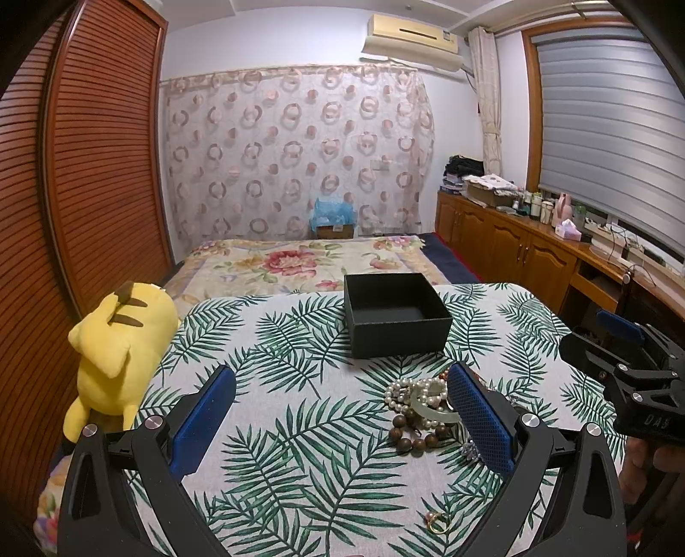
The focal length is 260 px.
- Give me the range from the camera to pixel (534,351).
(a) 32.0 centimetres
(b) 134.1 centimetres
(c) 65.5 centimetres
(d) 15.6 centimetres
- (a)
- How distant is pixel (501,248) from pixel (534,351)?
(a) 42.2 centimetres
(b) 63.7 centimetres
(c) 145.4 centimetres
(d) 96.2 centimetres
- (c)
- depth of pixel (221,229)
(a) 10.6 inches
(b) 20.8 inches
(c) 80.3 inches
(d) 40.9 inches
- (c)
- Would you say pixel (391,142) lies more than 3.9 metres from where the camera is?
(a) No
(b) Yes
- (a)
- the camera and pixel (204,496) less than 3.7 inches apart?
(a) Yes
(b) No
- (b)
